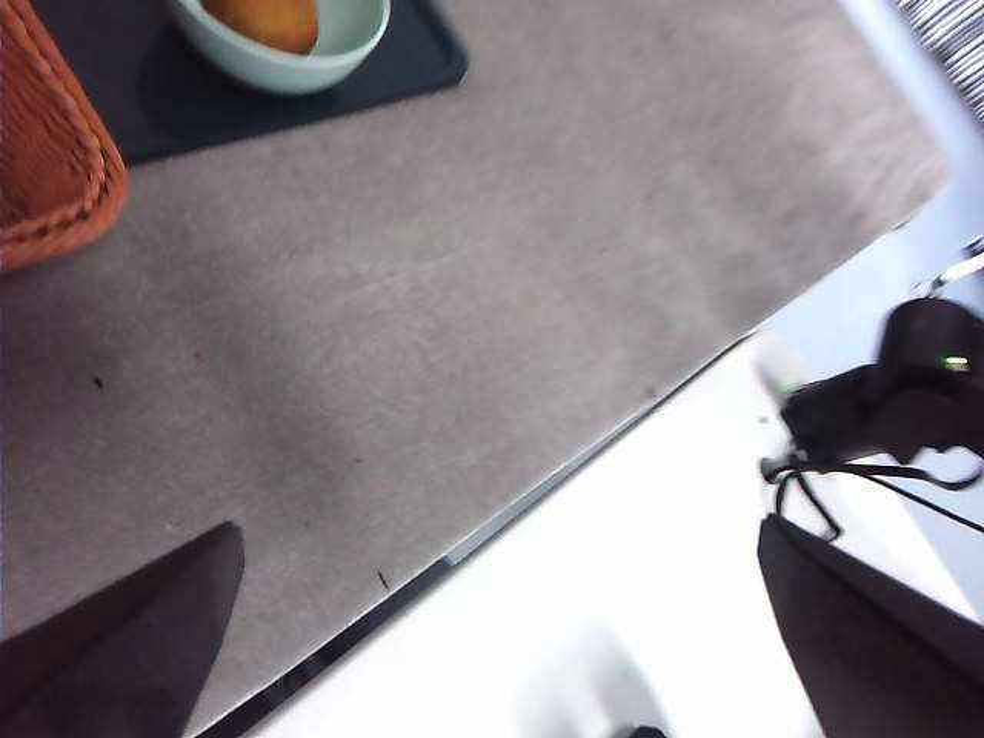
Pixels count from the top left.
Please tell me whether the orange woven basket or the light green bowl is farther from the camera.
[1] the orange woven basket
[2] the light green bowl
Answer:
[2] the light green bowl
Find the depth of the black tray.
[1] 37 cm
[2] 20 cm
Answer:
[1] 37 cm
